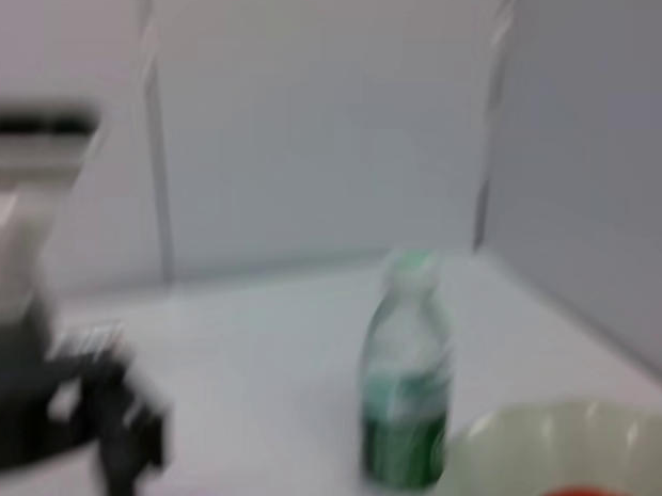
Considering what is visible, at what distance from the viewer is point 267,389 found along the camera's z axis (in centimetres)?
57.0

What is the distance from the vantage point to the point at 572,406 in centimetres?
45.2

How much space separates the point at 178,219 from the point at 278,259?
131 mm

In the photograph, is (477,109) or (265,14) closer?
(265,14)

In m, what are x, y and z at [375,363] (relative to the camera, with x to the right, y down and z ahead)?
(0.028, 0.072, 0.400)

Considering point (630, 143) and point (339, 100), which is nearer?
point (630, 143)

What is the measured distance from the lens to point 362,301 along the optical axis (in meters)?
0.71

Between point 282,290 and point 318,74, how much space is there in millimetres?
249

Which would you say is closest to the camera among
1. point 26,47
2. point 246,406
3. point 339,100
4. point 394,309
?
point 394,309

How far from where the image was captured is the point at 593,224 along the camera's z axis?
0.65m

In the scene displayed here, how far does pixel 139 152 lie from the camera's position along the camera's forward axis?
71.7 centimetres

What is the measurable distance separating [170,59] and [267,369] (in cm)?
34.0

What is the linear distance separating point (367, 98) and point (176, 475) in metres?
0.47

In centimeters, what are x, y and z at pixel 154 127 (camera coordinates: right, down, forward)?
(-19.2, -13.1, 71.1)

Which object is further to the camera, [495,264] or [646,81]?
[495,264]

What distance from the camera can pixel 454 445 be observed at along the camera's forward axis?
426 mm

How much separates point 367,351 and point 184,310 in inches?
13.48

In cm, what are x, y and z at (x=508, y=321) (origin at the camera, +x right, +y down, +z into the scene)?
(18.5, 7.7, 67.1)

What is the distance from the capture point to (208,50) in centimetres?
69.1

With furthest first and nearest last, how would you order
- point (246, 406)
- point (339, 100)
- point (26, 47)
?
point (339, 100) → point (26, 47) → point (246, 406)

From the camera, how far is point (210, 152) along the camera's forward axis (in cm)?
73.6

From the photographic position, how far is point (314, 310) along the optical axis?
0.70 meters

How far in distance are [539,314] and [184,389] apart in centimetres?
37.1
